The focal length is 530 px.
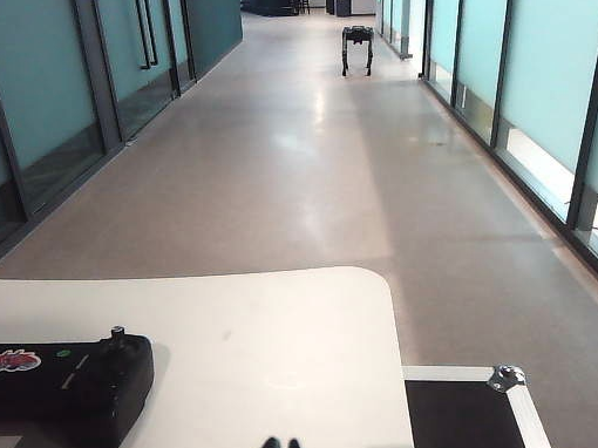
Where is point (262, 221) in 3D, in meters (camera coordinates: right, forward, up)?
(-0.166, 2.419, 0.013)

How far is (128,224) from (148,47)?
2.021 metres

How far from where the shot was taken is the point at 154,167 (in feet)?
10.294

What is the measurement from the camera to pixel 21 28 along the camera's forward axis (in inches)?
94.86

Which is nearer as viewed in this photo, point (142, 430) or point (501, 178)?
point (142, 430)

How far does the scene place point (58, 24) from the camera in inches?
107.39

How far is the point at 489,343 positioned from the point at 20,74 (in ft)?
7.211

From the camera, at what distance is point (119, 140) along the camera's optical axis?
345.1 cm

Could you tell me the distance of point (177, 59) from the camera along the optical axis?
15.290 feet

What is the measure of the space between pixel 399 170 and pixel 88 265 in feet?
5.468

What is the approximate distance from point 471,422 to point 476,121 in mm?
3126

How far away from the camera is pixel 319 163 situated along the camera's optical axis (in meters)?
3.097

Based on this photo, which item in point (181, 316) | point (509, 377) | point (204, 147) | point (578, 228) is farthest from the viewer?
point (204, 147)

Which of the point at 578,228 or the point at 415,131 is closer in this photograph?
the point at 578,228

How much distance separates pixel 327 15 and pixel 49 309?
27.070 feet

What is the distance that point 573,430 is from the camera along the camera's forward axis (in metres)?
1.242

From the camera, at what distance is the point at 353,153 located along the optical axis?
10.682 feet

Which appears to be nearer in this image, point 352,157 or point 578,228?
point 578,228

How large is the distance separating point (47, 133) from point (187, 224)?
0.829 metres

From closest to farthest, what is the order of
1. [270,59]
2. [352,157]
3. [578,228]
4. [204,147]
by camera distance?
[578,228]
[352,157]
[204,147]
[270,59]

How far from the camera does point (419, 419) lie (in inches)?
25.18

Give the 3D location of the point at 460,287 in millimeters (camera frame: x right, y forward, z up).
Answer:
(563, 1829, -223)

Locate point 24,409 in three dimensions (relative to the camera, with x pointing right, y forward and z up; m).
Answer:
(-0.197, 0.395, -0.134)
